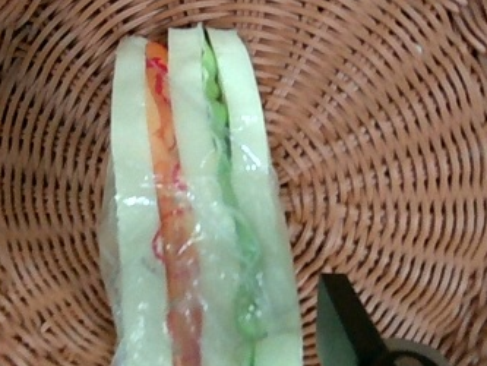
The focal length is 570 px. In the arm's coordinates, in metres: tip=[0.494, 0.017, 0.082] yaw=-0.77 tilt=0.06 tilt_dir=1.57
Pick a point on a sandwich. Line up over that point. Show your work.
Sandwich: pixel (190, 240)
Going straight down, the gripper lands at: (154, 281)
Error right in the picture ≈ 0.011 m
Error up in the picture ≈ 0.013 m
Picture right, in the arm's axes = (cos(yaw), sin(yaw)) = (cos(-0.77), sin(-0.77)) = (0.718, -0.696)
Picture up, in the arm's axes = (-sin(yaw), cos(yaw)) = (0.696, 0.718)
Move = error right · picture right + error up · picture up = 0.011 · (0.718, -0.696) + 0.013 · (0.696, 0.718) = (0.017, 0.002) m
Target = tip + move = (0.494, 0.017) + (0.017, 0.002) = (0.511, 0.019) m
Distance to move = √(0.017² + 0.002²) = 0.017 m
Lined up to begin with (within 0.02 m)? 0.017 < 0.02, so yes
